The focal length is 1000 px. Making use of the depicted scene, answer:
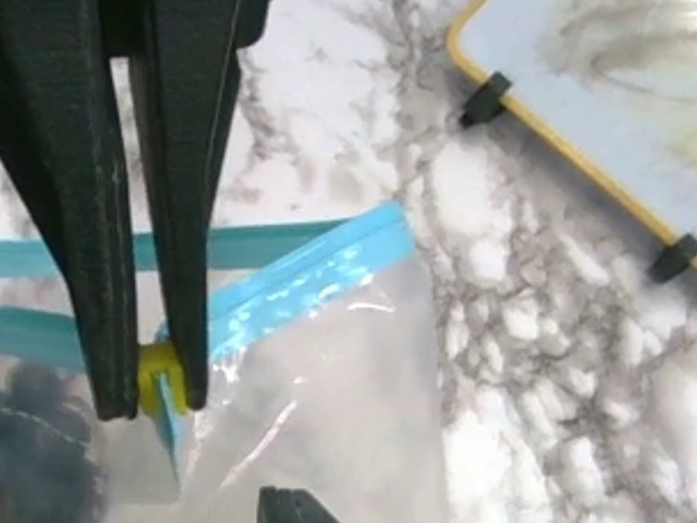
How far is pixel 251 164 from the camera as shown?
22.58 inches

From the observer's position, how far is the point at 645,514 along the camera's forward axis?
1.670 ft

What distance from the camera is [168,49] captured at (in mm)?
149

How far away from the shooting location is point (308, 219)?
1.844 ft

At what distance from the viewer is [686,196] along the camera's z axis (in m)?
0.609

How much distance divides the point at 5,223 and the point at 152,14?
1.222 ft

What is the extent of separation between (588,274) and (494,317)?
78 millimetres

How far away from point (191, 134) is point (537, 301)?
447 millimetres

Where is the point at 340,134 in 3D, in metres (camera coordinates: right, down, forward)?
(-0.007, -0.075, 0.616)

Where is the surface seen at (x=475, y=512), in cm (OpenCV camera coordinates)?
(5.9, 11.9, 47.5)

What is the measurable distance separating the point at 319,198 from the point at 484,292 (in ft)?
0.346

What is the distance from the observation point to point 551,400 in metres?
0.537

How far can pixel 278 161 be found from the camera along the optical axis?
583mm

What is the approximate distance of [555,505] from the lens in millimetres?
494

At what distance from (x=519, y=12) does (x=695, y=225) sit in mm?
167

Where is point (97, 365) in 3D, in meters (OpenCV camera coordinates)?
(-0.041, 0.017, 0.158)

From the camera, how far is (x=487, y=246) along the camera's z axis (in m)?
0.594

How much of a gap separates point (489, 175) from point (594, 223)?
7.0 centimetres
